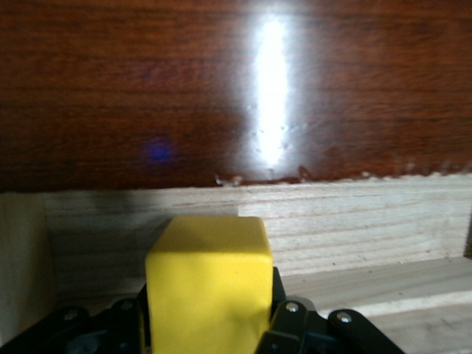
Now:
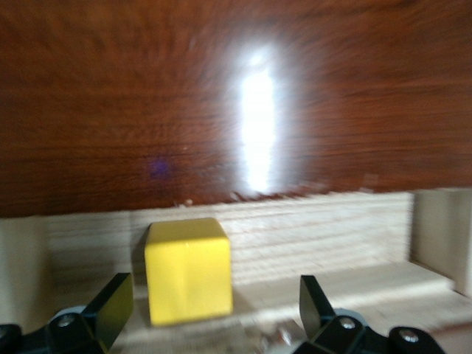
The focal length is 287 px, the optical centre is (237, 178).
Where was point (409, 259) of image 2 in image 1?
[466, 255]
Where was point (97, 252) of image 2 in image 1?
[105, 236]
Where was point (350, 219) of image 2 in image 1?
[404, 206]
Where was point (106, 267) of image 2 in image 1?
[116, 253]
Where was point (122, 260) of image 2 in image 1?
[134, 246]
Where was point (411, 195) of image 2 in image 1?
out of view
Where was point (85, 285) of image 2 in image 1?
[91, 273]
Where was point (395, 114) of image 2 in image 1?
out of view
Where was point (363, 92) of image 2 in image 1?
out of view
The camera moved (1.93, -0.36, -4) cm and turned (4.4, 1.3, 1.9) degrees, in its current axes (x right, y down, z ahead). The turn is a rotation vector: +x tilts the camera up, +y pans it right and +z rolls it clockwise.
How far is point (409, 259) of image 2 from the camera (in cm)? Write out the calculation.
Same point in image 1: (466, 255)
Lens distortion: small
Corrected for the turn = (466, 255) rotated by (-4.4, -1.3, -1.9) degrees = (463, 270)
Shift in x = 463 - 409 = 54 px
Pixels from centre = 463 - 237 = 226 px
Depth = (focal length * move right - pixels from centre * move ahead) / shift = (287 * 1.93 - 226 * (-4)) / 54 = (553.91 - (-904)) / 54 = 1457.91 / 54 = 27.0 cm
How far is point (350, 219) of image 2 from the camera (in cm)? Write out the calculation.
Same point in image 1: (404, 206)
Lens distortion: small
Corrected for the turn = (404, 206) rotated by (-4.4, -1.3, -1.9) degrees = (398, 222)
Shift in x = 398 - 350 = 48 px
Pixels from centre = 398 - 237 = 161 px
Depth = (focal length * move right - pixels from centre * move ahead) / shift = (287 * 1.93 - 161 * (-4)) / 48 = (553.91 - (-644)) / 48 = 1197.91 / 48 = 25.0 cm
